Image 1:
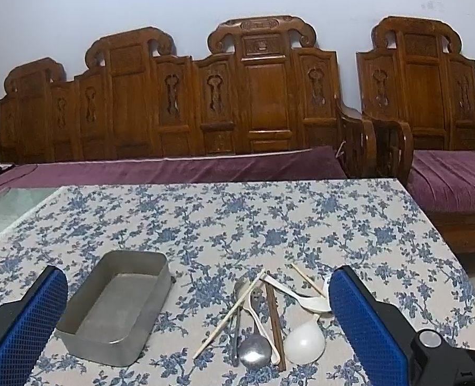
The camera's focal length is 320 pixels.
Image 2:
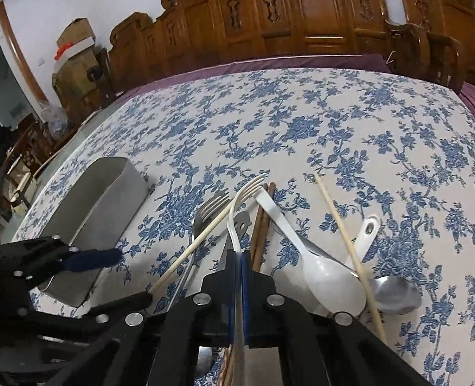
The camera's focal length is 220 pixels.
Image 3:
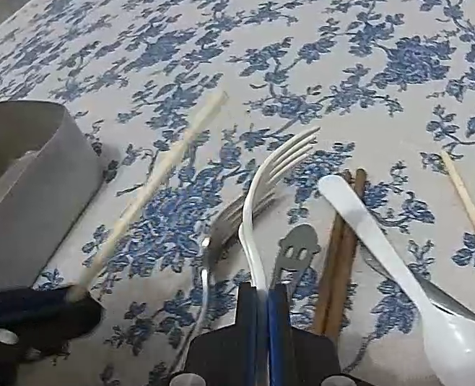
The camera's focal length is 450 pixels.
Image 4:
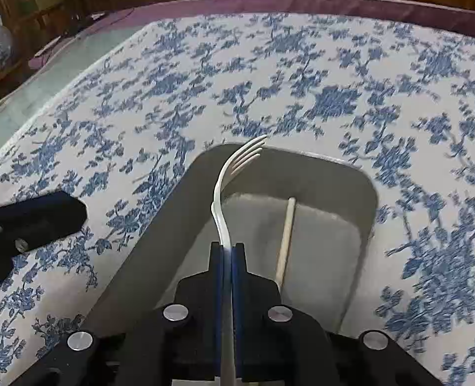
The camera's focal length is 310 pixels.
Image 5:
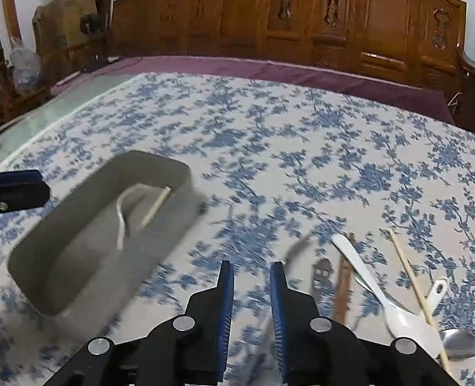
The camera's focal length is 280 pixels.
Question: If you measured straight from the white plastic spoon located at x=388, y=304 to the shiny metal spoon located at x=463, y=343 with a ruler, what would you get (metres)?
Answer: 0.09 m

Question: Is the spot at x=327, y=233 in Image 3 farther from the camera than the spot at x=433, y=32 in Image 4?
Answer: no

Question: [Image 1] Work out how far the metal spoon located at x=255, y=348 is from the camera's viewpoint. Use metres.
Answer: 0.40 m

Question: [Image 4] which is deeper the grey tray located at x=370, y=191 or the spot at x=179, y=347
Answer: the grey tray located at x=370, y=191

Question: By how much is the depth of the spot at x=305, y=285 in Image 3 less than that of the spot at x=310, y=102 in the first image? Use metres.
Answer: 1.24 m

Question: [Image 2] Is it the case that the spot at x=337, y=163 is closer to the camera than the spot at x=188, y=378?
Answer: no

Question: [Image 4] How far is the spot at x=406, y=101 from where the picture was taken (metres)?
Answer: 0.28 m

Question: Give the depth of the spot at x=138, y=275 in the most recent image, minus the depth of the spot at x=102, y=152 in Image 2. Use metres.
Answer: -0.22 m

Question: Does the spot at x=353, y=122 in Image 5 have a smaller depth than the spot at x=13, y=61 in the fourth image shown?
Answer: yes

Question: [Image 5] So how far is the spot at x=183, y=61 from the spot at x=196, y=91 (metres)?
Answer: 0.83 m

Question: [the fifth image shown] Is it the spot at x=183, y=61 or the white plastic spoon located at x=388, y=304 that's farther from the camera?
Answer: the spot at x=183, y=61

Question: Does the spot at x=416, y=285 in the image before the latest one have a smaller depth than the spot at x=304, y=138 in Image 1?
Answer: yes

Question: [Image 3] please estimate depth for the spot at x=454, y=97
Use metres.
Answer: 0.25 m

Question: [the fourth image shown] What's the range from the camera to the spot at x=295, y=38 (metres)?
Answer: 0.42 m

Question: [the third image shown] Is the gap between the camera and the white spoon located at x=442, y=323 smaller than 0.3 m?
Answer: yes

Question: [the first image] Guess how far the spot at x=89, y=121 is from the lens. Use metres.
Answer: 1.61 m

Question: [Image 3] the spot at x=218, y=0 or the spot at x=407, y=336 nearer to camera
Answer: the spot at x=407, y=336

